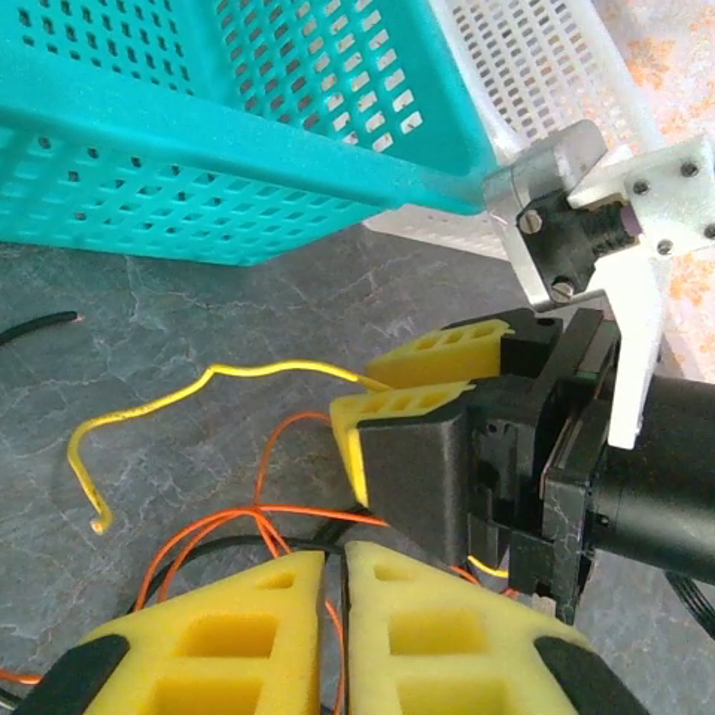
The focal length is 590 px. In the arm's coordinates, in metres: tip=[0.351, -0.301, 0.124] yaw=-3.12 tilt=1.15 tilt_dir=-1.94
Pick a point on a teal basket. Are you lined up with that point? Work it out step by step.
Teal basket: pixel (195, 130)
Going straight down, the gripper lands at: (93, 640)
Gap right in the image ~ -0.034 m, after correcting for the viewing angle (in raw pixels, the point is right of the landing spot)
Gap up in the image ~ 0.083 m
Image right, in the arm's axes = (cos(yaw), sin(yaw)) = (cos(-3.12), sin(-3.12)) = (-1.000, -0.022)
Image up, in the arm's axes = (-sin(yaw), cos(yaw)) = (0.022, -1.000)
Move = gap right * image right + gap up * image up = -0.034 * (-1.000, -0.022) + 0.083 * (0.022, -1.000) = (0.036, -0.082) m
Goal = tip + move = (0.351, -0.301) + (0.036, -0.082) = (0.387, -0.383) m
Distance to move = sqrt(0.036**2 + (-0.082)**2) = 0.090 m
Lined up (within 0.02 m)? 0.090 >= 0.02, so no
